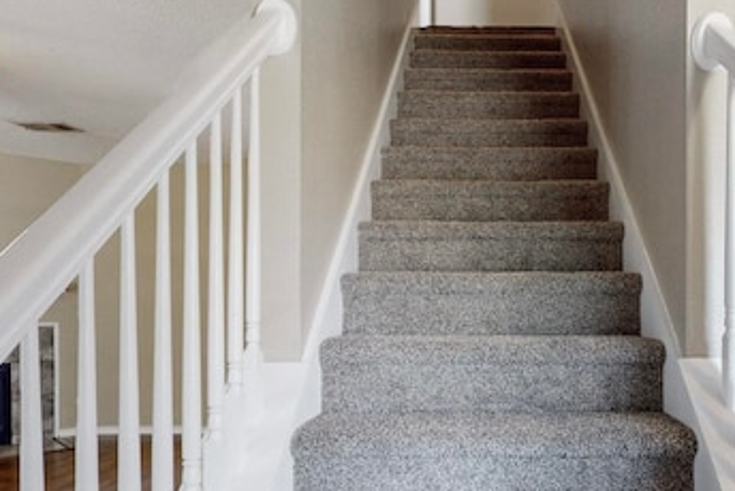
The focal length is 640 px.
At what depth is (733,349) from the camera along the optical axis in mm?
1170

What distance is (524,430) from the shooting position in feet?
4.23

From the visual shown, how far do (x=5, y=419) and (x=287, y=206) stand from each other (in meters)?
5.02

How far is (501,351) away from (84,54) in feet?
9.47

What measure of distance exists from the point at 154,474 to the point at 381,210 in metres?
1.36

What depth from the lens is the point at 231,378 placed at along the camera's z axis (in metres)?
1.24

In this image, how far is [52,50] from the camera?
3.51 metres

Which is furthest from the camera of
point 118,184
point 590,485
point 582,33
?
point 582,33

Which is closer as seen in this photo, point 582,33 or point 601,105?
point 601,105

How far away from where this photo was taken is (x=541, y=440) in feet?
4.05

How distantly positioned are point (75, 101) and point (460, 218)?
3.05 meters

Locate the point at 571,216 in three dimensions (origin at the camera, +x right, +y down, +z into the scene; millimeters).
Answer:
(698, -98, 2096)

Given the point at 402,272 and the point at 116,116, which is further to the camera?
the point at 116,116

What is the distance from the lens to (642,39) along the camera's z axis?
5.64 feet

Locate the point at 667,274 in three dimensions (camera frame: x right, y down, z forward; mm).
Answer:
(737, 68, 1459)

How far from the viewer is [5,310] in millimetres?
712

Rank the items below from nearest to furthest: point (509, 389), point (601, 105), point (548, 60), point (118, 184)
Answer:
point (118, 184) < point (509, 389) < point (601, 105) < point (548, 60)

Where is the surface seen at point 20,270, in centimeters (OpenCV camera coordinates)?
(-35, 3, 76)

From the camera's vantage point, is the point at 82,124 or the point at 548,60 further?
the point at 82,124

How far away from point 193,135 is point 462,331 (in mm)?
905

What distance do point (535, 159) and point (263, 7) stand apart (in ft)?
4.12

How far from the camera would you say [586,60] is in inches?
107

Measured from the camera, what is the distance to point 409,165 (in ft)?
7.94
